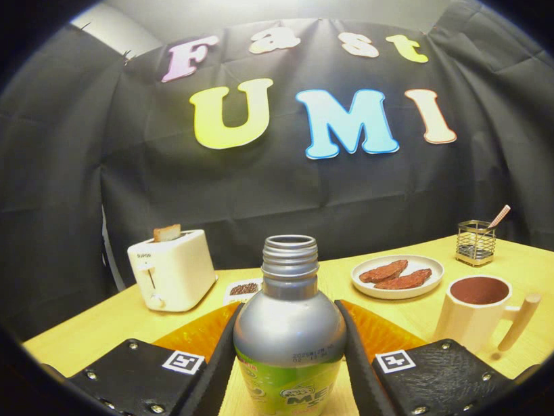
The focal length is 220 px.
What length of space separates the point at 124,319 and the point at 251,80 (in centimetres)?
88.8

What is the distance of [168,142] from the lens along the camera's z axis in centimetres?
68.9

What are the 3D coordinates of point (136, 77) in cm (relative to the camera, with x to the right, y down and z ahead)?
(-69.1, -72.6, 71.7)

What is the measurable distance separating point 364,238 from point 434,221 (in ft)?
0.91

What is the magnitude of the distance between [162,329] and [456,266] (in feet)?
2.01

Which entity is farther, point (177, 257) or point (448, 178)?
point (448, 178)

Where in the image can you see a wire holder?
(476,242)

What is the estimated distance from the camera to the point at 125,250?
717 mm

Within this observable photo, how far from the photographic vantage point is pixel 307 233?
656mm

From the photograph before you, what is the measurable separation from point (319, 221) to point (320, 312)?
565 mm

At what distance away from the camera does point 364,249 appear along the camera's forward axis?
642 millimetres

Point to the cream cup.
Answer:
(476, 310)

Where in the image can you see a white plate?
(398, 276)

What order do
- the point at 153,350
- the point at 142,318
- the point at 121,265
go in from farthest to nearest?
the point at 121,265, the point at 142,318, the point at 153,350

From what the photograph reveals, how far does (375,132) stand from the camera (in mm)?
638

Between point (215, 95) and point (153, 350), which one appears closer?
point (153, 350)

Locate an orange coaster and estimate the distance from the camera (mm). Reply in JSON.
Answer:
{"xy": [383, 334], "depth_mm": 84}

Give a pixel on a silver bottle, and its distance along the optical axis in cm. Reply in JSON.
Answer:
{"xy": [289, 343], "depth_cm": 8.4}

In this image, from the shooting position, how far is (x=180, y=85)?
0.70 m

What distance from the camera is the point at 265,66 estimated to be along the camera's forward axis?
68.3 cm

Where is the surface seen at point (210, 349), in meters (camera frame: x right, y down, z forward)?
(-0.033, 0.075, 0.080)

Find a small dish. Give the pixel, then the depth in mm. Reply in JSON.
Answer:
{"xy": [244, 289], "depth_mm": 440}

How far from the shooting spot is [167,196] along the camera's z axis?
2.276 feet
